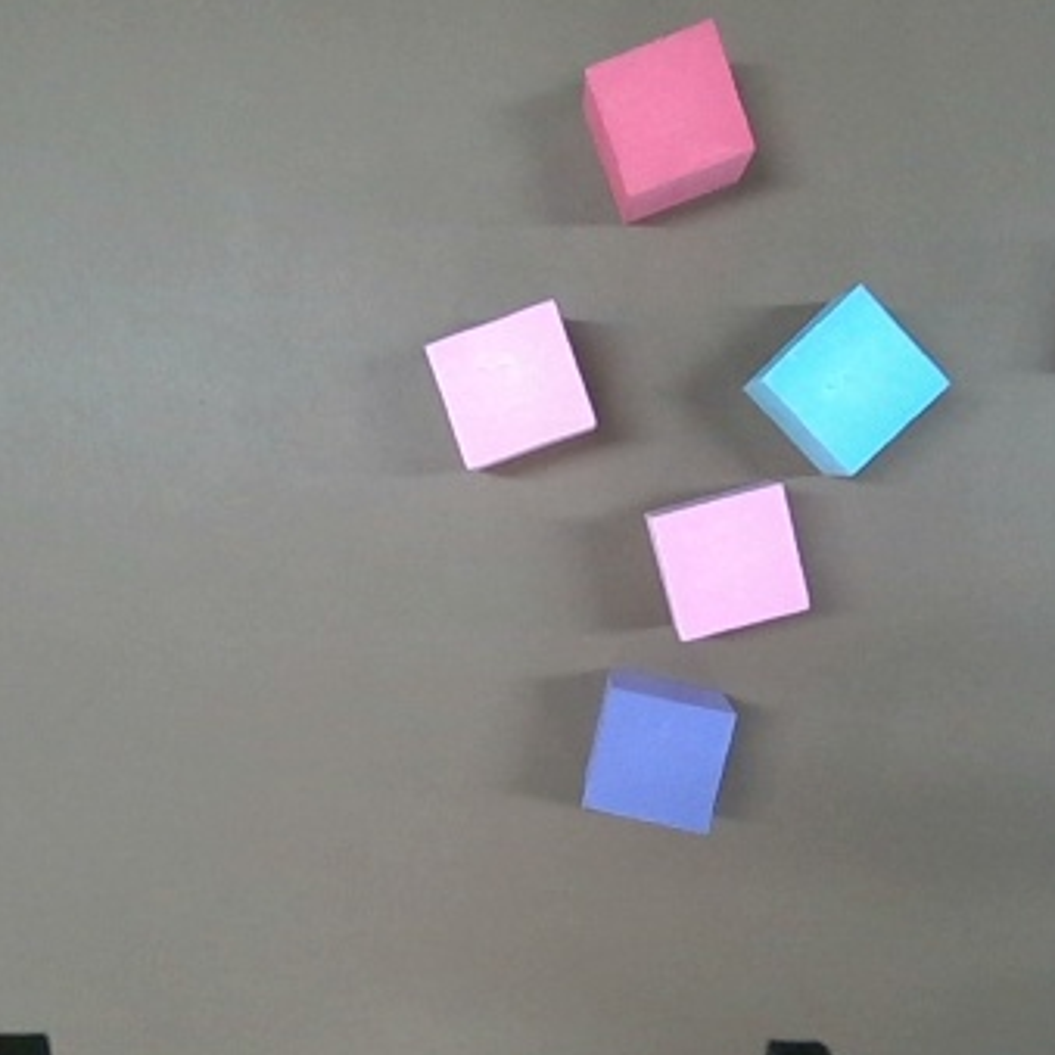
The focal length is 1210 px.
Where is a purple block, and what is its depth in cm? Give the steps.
Pixel: (661, 751)
Edges: (644, 820), (676, 683)
Size in pixels = √((676 − 644)² + (820 − 683)²) = 141 px
Physical size ≈ 6.7 cm
Depth = focal length × physical size ÷ size in pixels = 1210 × 6.7 ÷ 141 = 57.5 cm
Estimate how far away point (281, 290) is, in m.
0.613
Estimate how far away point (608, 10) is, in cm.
58.1
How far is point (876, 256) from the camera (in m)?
0.588
